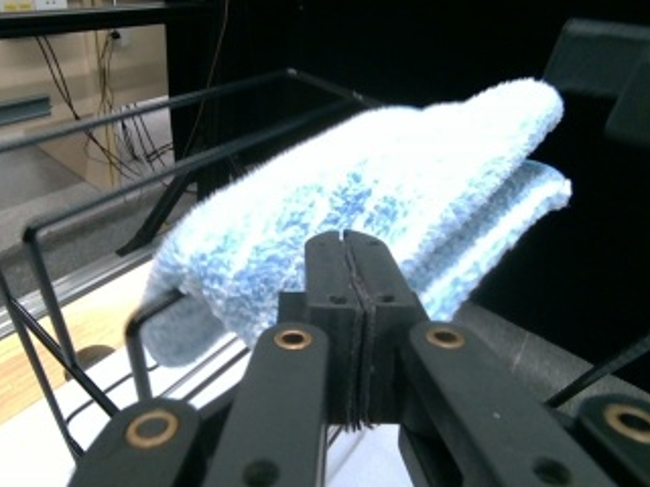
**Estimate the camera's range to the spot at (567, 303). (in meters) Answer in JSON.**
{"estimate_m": 1.24}

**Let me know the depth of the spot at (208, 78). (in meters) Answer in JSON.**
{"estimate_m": 1.29}

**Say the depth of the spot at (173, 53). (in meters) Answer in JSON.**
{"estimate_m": 1.25}

